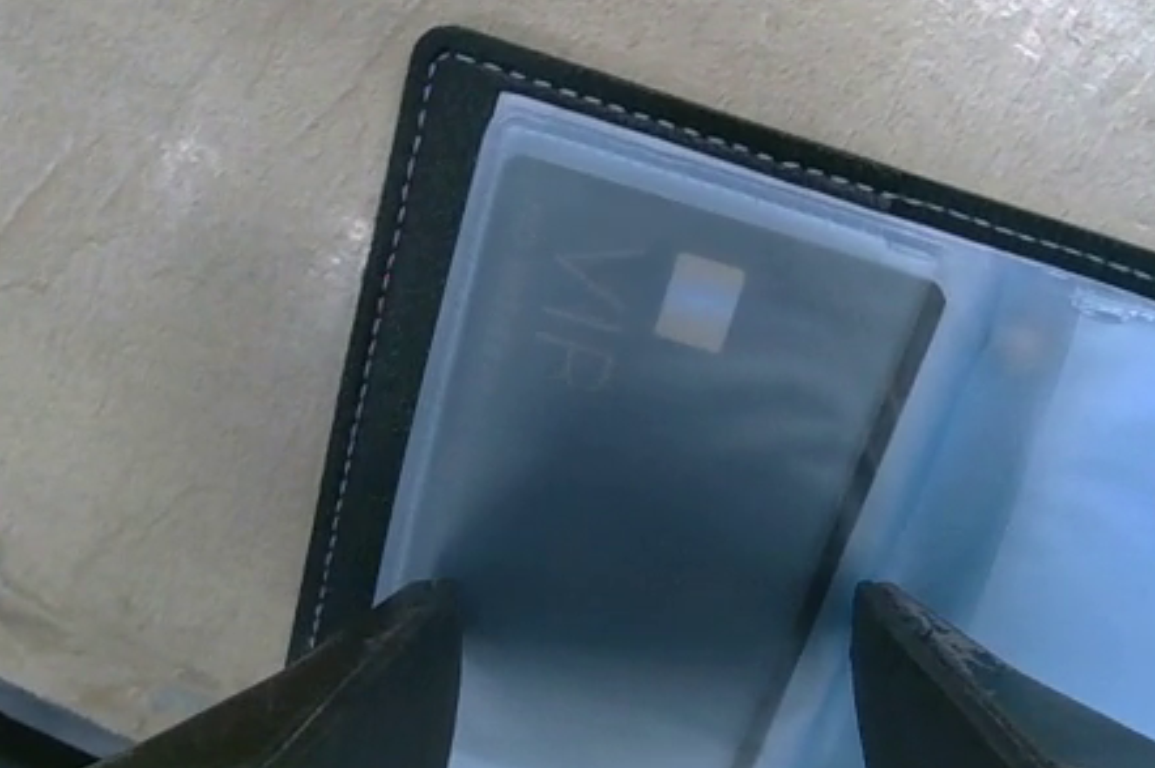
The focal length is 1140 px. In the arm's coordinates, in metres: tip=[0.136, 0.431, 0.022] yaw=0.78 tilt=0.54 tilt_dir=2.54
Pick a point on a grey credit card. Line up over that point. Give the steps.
Grey credit card: pixel (693, 351)
Where the gripper would land: (659, 614)
Gap right in the picture ≈ 0.005 m
Gap up in the picture ≈ 0.036 m
Picture right, in the arm's axes = (cos(yaw), sin(yaw)) = (cos(0.78), sin(0.78)) = (0.711, 0.703)
Picture up, in the arm's axes = (-sin(yaw), cos(yaw)) = (-0.703, 0.711)
Move = gap right · picture right + gap up · picture up = 0.005 · (0.711, 0.703) + 0.036 · (-0.703, 0.711) = (-0.022, 0.029) m
Goal = tip + move = (0.136, 0.431) + (-0.022, 0.029) = (0.114, 0.460) m
Length of the move = √((-0.022)² + 0.029²) = 0.036 m
Lined up already (within 0.02 m)? 0.036 ≥ 0.02, so no
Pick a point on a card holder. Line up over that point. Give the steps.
Card holder: pixel (847, 380)
Where the gripper would land: (659, 614)
Gap right in the picture ≈ 0.023 m
Gap up in the picture ≈ 0.033 m
Picture right, in the arm's axes = (cos(yaw), sin(yaw)) = (cos(0.78), sin(0.78)) = (0.711, 0.703)
Picture up, in the arm's axes = (-sin(yaw), cos(yaw)) = (-0.703, 0.711)
Move = gap right · picture right + gap up · picture up = 0.023 · (0.711, 0.703) + 0.033 · (-0.703, 0.711) = (-0.007, 0.040) m
Goal = tip + move = (0.136, 0.431) + (-0.007, 0.040) = (0.129, 0.471) m
Length of the move = √((-0.007)² + 0.040²) = 0.041 m
Lined up already (within 0.02 m)? 0.041 ≥ 0.02, so no
